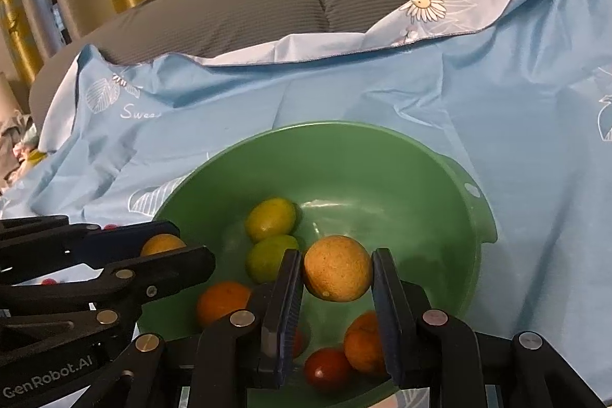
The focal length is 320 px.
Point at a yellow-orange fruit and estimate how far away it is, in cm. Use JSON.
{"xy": [337, 266], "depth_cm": 10.6}
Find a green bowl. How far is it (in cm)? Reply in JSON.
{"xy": [417, 152], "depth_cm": 20.7}
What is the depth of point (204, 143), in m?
0.403
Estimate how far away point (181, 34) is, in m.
0.488
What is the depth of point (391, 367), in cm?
7.2
